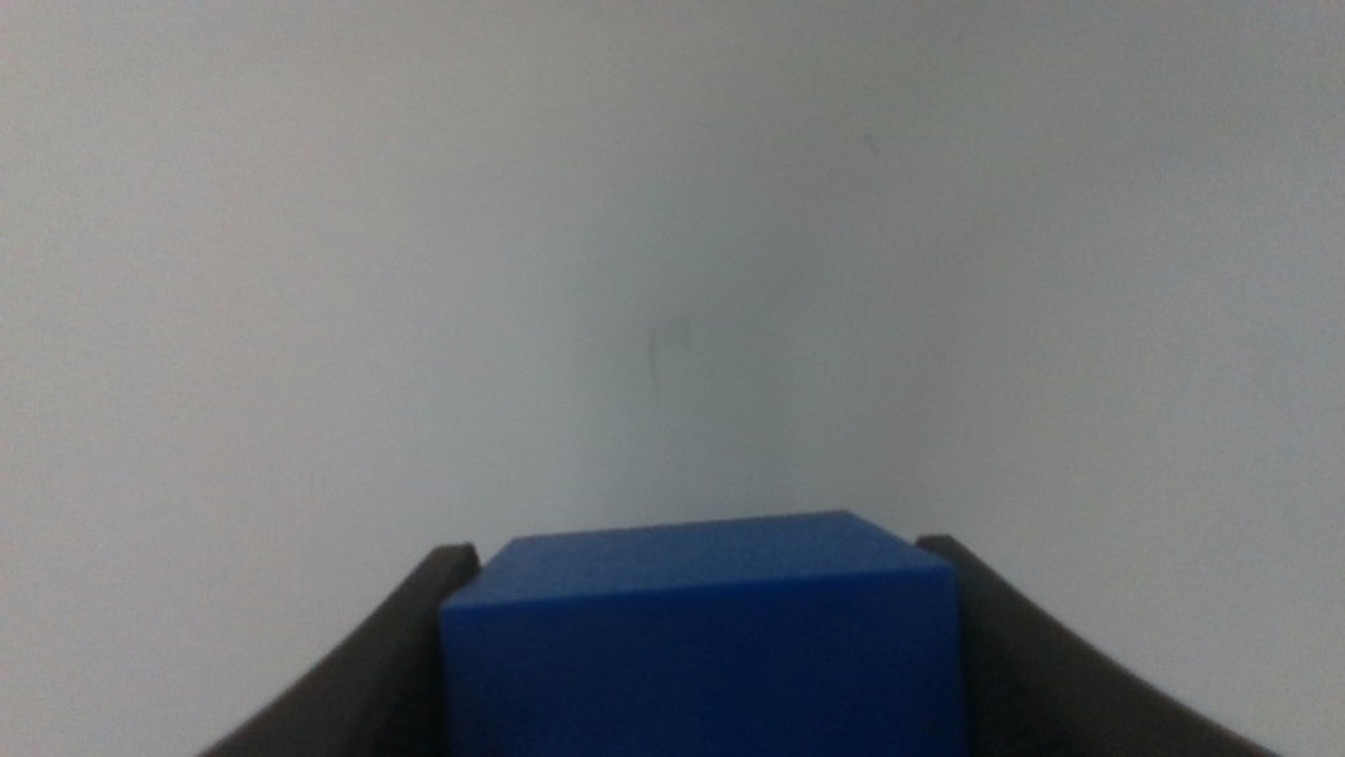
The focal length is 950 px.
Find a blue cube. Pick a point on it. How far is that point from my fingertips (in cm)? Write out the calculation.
Where the fingertips would meet: at (703, 626), depth ≈ 11.9 cm
Blue cube: at (730, 638), depth ≈ 10.4 cm
Ahead = object depth − fingertip depth = 10.4 − 11.9 = -1.5 cm
Right of the fingertips ≈ 0.2 cm
Down from the fingertips ≈ -0.3 cm
Distance = √(ahead² + right² + down²) = √((-1.5)² + 0.2² + (-0.3)²) = 1.5 cm
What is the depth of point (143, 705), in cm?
18.0
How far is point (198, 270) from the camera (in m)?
0.180
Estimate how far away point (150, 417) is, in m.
0.179
